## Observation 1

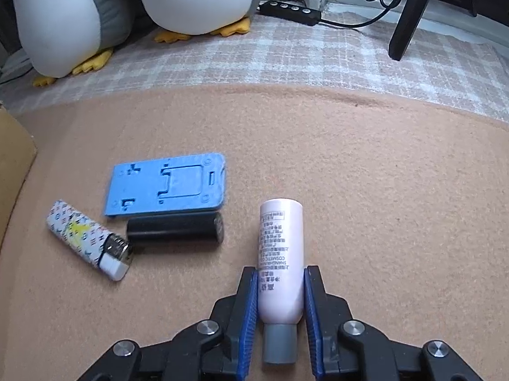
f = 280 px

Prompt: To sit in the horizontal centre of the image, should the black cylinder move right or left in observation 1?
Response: right

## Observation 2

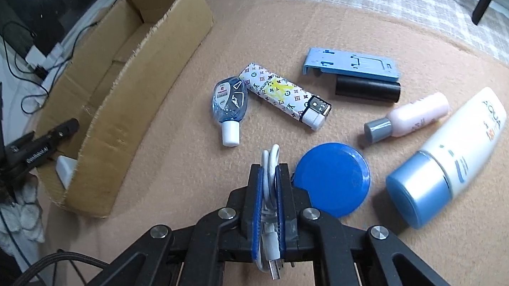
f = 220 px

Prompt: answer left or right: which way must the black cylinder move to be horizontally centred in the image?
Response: left

